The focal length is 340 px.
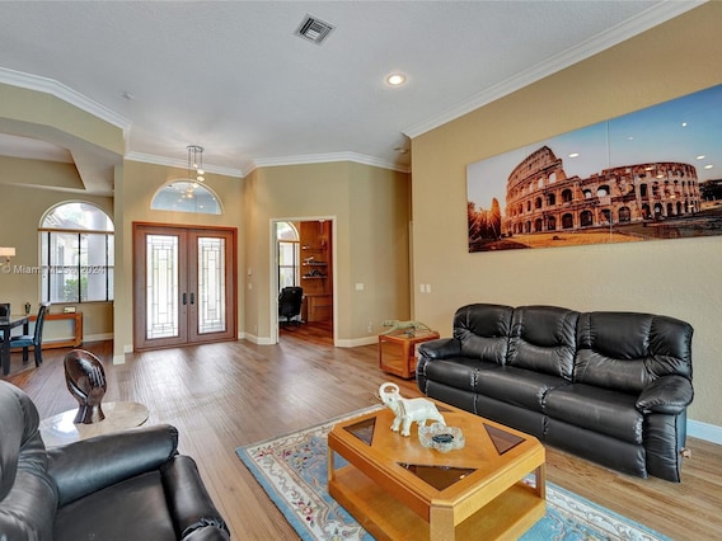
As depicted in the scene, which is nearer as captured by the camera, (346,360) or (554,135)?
(554,135)

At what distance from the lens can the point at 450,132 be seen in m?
4.63

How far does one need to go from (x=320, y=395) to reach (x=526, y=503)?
2.34 meters

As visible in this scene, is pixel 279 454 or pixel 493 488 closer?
pixel 493 488

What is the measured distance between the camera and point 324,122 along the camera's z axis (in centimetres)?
491

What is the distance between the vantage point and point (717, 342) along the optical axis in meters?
2.72

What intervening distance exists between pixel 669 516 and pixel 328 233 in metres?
8.42

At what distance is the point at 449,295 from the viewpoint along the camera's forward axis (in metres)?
4.67

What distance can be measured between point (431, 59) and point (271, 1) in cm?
162

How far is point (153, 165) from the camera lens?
6.05 metres

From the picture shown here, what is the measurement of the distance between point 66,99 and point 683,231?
20.5 feet

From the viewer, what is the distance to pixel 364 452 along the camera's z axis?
1786 mm

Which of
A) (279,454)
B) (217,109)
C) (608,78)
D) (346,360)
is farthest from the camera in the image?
(346,360)

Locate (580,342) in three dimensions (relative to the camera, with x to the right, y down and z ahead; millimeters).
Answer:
(1877, 616, 3024)

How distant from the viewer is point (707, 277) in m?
2.75

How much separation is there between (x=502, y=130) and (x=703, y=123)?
171 cm

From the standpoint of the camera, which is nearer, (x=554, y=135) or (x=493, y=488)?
(x=493, y=488)

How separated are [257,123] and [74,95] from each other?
2089 millimetres

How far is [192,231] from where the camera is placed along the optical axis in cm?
653

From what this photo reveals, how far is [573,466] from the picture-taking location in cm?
241

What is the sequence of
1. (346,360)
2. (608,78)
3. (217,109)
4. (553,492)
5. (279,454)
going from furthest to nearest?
1. (346,360)
2. (217,109)
3. (608,78)
4. (279,454)
5. (553,492)

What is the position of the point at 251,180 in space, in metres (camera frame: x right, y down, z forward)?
(-2.19, -1.78, 6.71)

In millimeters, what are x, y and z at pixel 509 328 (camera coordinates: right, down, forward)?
(1475, 578, 3497)
